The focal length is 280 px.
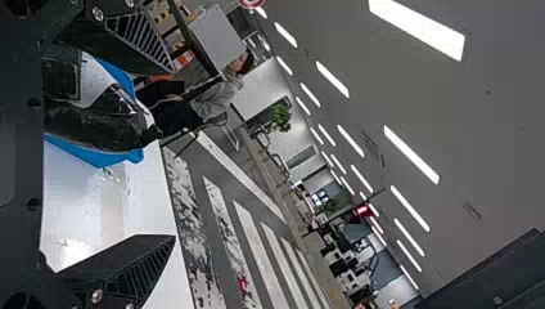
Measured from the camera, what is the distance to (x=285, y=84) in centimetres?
790.5

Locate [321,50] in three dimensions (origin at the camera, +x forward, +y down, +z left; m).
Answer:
(5.491, -2.017, -0.890)

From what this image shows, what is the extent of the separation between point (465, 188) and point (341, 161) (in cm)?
456.8

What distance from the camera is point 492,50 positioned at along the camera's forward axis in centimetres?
207.7

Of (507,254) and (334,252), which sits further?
(334,252)

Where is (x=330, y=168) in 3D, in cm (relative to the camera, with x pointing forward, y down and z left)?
(815.2, 43.2, -157.8)

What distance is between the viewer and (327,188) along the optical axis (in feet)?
27.127

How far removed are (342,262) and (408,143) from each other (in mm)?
5885

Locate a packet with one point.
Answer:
[97,126]

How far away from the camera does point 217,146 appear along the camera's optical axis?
515.0 cm

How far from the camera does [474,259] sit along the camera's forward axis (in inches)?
181.86

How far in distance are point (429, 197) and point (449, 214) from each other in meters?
0.426

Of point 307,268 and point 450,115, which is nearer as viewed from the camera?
point 450,115

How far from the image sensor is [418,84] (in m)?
3.234

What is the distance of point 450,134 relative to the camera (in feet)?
10.538

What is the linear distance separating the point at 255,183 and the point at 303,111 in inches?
111.77

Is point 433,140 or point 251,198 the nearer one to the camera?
point 433,140

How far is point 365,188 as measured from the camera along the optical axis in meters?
8.160
